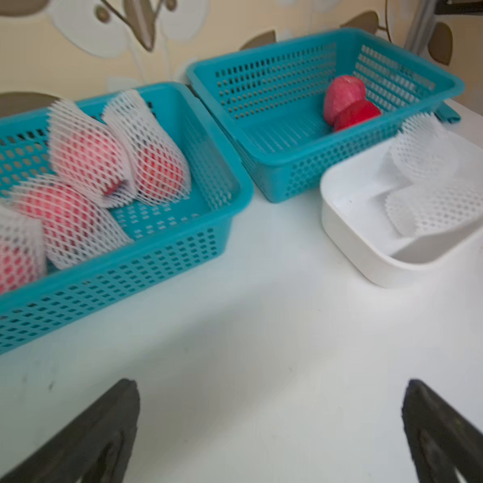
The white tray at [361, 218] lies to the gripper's right.
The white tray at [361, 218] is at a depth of 0.377 m.
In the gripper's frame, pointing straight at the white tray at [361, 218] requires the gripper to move down.
